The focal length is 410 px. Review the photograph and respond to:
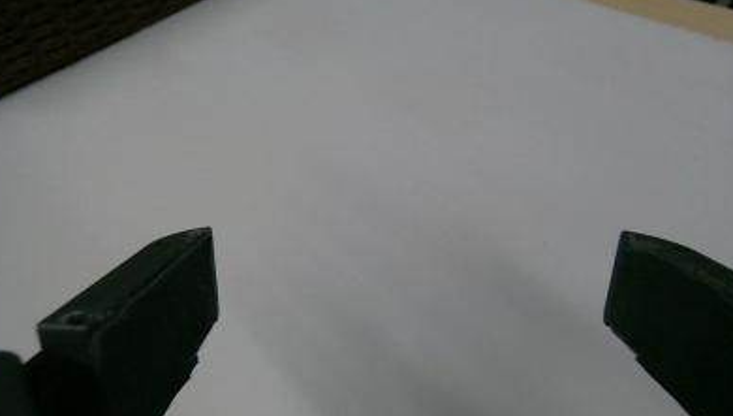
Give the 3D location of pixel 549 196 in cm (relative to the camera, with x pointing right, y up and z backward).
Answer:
(10.4, 0.6, -23.1)

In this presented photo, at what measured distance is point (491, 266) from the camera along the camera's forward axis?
20.8cm

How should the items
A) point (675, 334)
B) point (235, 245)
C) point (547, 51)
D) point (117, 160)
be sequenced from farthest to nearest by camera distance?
1. point (547, 51)
2. point (117, 160)
3. point (235, 245)
4. point (675, 334)

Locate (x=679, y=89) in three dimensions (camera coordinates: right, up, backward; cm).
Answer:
(21.3, 8.1, -27.5)

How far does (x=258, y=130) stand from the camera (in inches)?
11.14

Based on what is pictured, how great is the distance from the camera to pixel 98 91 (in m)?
0.325

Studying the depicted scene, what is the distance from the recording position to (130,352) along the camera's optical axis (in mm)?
62

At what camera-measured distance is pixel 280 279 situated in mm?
213

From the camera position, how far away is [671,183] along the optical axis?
0.229m

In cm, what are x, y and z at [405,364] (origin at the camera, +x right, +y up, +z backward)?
(1.7, -7.0, -18.3)

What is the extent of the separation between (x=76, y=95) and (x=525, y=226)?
34.9 cm

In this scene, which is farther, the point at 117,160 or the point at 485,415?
the point at 117,160

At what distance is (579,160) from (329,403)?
0.643ft

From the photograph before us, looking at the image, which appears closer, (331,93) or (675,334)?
(675,334)

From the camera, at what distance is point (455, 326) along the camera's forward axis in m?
0.191

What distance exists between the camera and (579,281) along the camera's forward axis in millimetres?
200

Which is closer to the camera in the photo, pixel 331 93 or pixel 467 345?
pixel 467 345

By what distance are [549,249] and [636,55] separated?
0.192 metres

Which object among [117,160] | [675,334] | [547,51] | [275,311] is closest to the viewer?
[675,334]

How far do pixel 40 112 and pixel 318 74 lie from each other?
21.7 cm

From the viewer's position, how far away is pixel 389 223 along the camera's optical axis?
0.751 ft

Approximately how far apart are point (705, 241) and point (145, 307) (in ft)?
0.828

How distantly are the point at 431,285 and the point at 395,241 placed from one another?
3.1 cm
